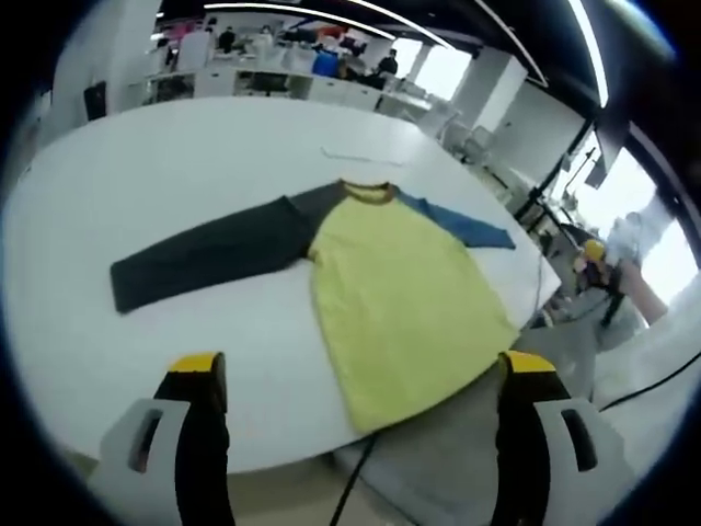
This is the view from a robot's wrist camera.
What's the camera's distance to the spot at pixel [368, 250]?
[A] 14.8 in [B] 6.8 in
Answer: A
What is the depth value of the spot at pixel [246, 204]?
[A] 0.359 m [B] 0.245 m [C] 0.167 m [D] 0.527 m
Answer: A
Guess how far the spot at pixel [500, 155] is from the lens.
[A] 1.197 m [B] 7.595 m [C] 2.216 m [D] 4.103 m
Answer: D
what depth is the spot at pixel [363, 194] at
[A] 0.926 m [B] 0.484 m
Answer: B
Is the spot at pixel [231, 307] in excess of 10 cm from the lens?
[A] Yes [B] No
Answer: A
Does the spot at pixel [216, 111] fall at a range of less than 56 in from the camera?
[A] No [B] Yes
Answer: B
